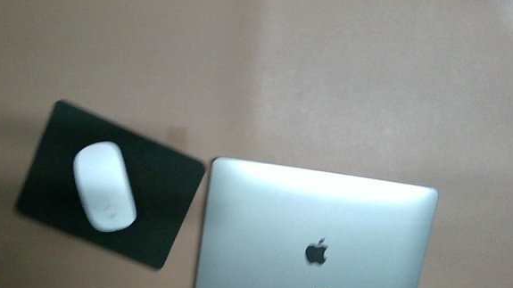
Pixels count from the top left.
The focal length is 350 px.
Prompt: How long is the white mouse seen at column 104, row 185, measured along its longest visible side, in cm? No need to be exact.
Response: 11 cm.

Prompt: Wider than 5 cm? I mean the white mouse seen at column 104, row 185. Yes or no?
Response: Yes.

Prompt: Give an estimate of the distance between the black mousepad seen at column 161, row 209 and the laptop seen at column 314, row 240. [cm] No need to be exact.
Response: 21 cm.

